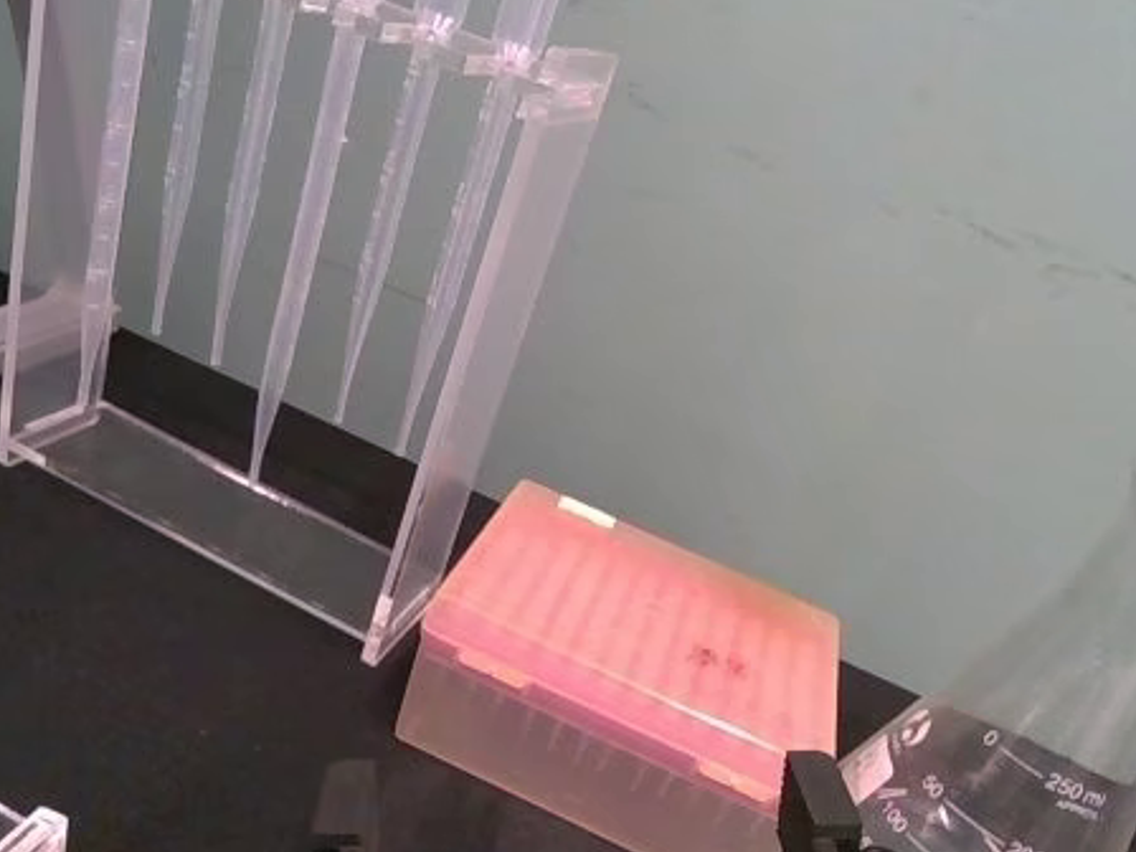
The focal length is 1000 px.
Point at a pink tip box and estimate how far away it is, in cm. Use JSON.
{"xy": [627, 683], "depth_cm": 26.2}
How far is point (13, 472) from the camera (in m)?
0.346
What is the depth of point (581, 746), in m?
0.272
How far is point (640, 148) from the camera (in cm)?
60.6
